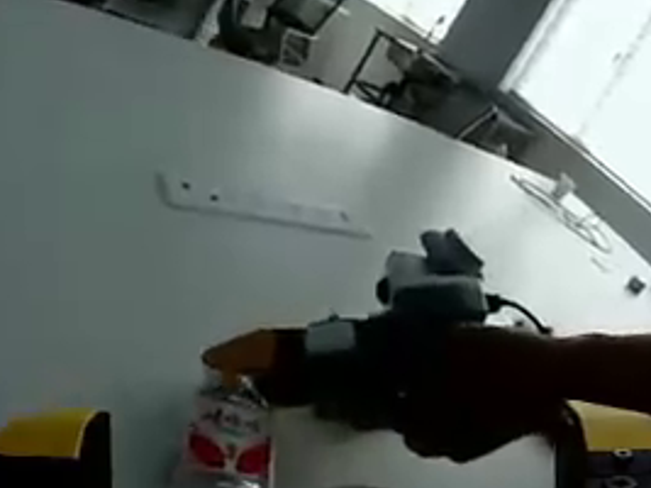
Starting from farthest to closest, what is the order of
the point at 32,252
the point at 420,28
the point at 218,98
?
the point at 420,28, the point at 218,98, the point at 32,252

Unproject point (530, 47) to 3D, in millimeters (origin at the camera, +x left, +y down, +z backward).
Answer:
(-1246, -1165, -2781)

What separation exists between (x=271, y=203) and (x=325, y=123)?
423 millimetres

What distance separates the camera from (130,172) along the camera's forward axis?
1.688 feet

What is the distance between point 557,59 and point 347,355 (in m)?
2.95

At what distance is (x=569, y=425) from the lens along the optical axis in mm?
103

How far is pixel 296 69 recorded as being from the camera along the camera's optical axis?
299.8cm

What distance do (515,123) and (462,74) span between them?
0.64 meters

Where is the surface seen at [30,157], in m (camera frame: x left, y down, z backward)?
(0.287, -0.077, -0.437)

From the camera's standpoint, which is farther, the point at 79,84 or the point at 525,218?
the point at 525,218

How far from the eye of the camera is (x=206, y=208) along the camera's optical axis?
1.761 feet

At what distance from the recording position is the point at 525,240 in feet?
3.53

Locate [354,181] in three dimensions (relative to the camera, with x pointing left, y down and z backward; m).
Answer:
(-0.047, -0.100, -0.826)

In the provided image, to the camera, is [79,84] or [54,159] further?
[79,84]

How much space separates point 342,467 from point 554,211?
140.4cm

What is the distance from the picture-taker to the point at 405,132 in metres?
1.28

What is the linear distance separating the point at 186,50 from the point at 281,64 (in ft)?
6.72

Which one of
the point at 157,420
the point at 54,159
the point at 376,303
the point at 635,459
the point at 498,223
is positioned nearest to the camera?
the point at 635,459

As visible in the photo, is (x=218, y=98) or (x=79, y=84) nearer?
(x=79, y=84)

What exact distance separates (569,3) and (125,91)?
289.0 cm

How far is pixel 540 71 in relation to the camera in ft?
9.06

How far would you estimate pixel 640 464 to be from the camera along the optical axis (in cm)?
8.3

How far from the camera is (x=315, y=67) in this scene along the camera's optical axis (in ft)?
12.12
